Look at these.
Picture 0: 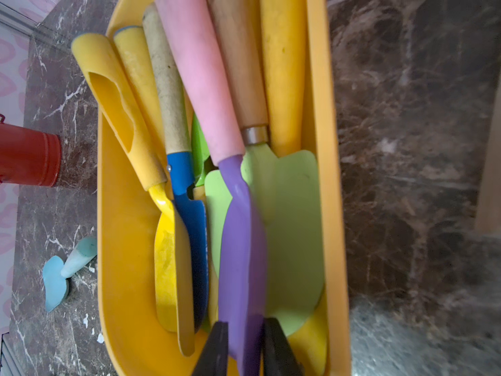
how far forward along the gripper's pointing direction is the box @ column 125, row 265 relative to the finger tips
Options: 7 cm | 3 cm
7 cm
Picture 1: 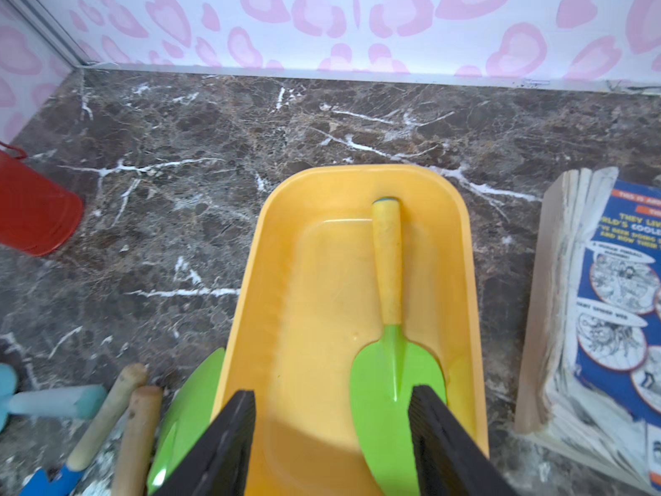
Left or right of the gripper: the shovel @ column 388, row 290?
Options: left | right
right
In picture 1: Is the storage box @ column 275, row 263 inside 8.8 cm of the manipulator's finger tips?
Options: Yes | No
No
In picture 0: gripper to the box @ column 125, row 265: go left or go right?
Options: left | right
left
